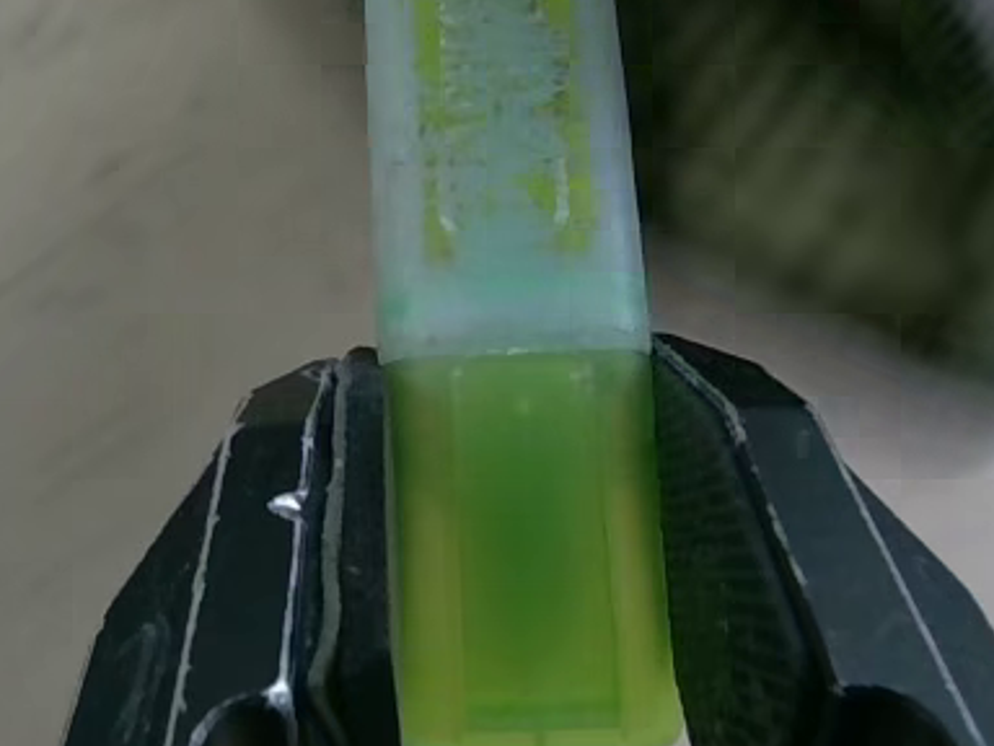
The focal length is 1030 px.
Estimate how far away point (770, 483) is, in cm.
6.8
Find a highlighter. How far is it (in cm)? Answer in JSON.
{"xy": [503, 115], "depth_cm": 9.5}
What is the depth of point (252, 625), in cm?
6.1
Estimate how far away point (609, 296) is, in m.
0.091
